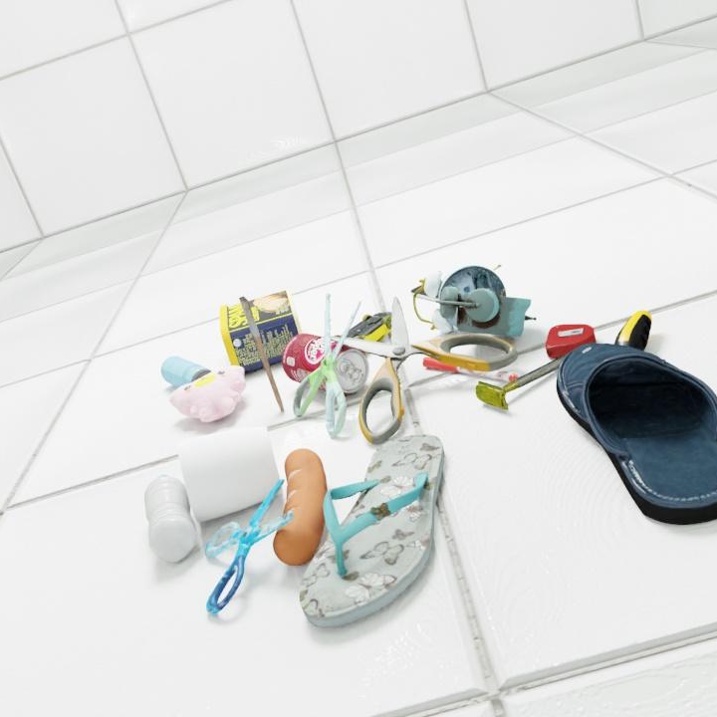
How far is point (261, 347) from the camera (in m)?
1.073
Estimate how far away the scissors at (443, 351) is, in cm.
100.1
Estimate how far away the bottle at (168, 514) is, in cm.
90.0
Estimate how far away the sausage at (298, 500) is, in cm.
83.4
